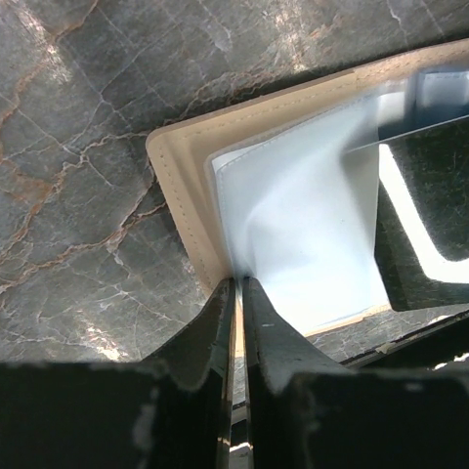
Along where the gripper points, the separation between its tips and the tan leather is 1.2 cm.
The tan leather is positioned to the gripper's left.
